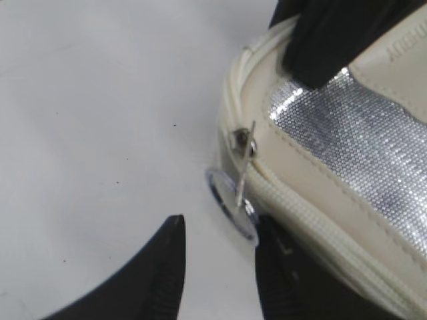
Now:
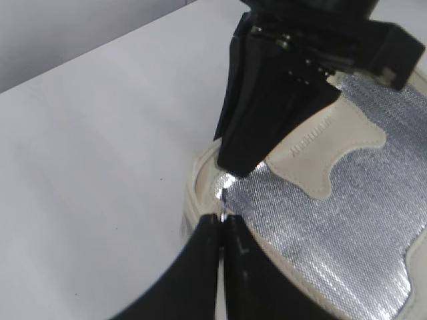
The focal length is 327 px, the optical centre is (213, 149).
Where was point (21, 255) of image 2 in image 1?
[0, 193]
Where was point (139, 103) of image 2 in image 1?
[152, 14]
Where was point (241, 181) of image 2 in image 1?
[310, 94]
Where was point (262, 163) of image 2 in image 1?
[345, 68]
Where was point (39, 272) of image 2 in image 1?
[22, 216]
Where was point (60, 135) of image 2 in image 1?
[52, 49]
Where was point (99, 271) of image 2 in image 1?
[100, 218]
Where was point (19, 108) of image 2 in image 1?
[3, 14]
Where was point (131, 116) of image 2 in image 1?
[143, 29]
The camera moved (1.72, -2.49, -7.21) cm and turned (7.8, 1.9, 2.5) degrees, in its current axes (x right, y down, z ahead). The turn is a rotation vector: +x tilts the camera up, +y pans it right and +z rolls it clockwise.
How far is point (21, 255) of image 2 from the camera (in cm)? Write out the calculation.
Match in image 1: (0, 193)
Lens distortion: small
Corrected for the turn = (0, 193) rotated by (-7.8, -1.9, -2.5) degrees = (-19, 251)
Disparity in x = -19 - 21 = -40 px
Pixels from centre = -19 - 213 = -232 px
Depth = (focal length · move right - pixels from centre · move ahead) / disparity = (327 · 1.72 - (-232) · (-7.21)) / (-40) = (562.44 - 1672.72) / (-40) = -1110.28 / (-40) = 27.8 cm
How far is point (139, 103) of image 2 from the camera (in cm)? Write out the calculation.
Match in image 1: (152, 14)
Lens distortion: small
Corrected for the turn = (152, 14) rotated by (-7.8, -1.9, -2.5) degrees = (139, 66)
Disparity in y = 66 - 103 = -37 px
Pixels from centre = 66 - 149 = -83 px
Depth = (focal length · move down - pixels from centre · move ahead) / disparity = (327 · (-2.49) - (-83) · (-7.21)) / (-37) = (-814.23 - 598.43) / (-37) = -1412.66 / (-37) = 38.2 cm
